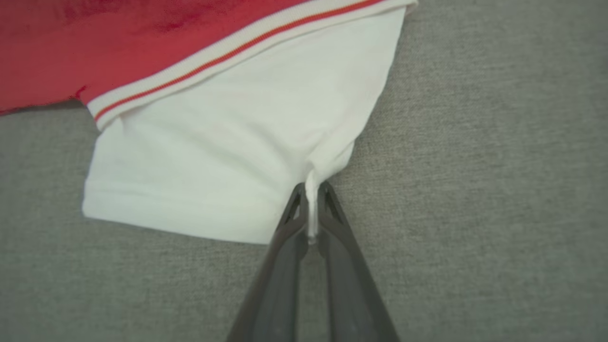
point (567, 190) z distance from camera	0.085 metres.
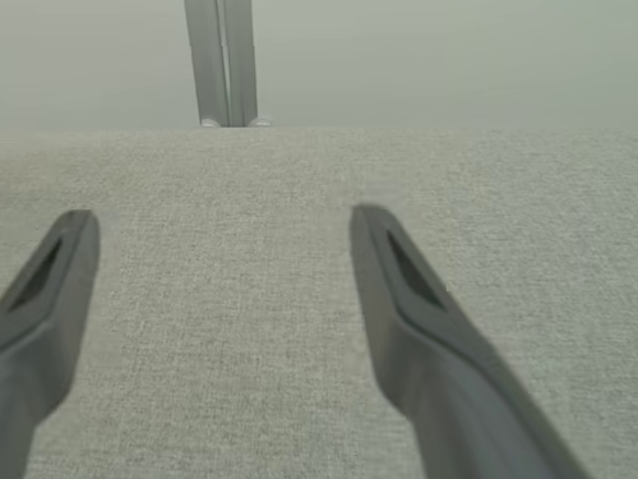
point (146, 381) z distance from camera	0.250 metres.
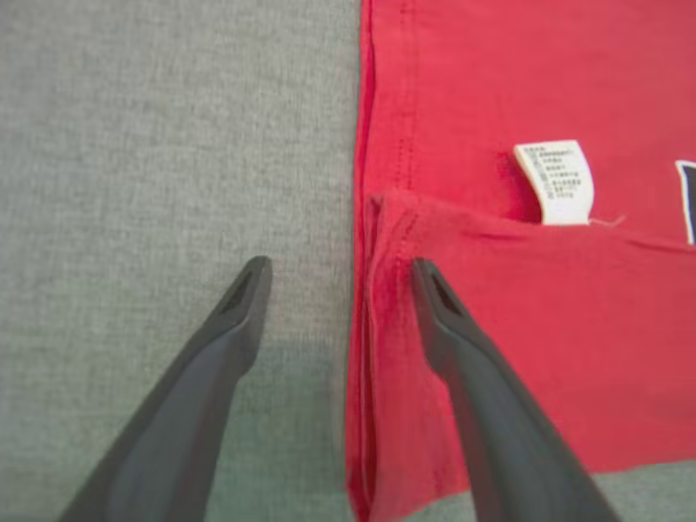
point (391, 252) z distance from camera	0.113 metres.
